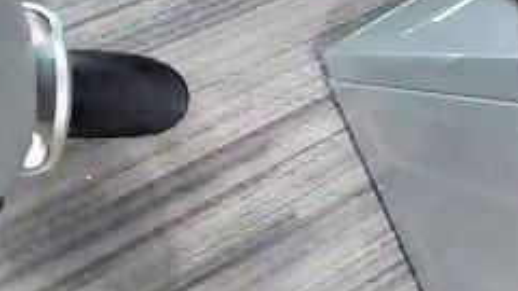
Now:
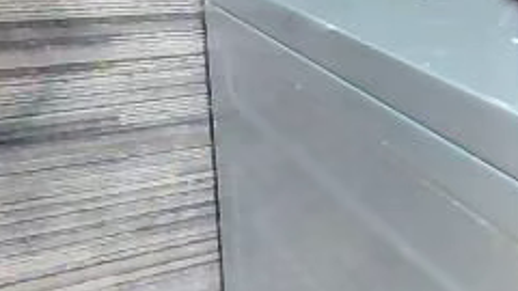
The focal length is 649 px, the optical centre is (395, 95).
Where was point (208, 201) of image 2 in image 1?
[399, 260]
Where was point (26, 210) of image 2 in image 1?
out of view
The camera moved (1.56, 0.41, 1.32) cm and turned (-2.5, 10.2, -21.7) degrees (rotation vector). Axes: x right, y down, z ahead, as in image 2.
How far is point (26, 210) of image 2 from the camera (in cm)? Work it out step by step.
Same point in image 1: out of view, so can't triangulate
Depth ≈ 55.4 cm
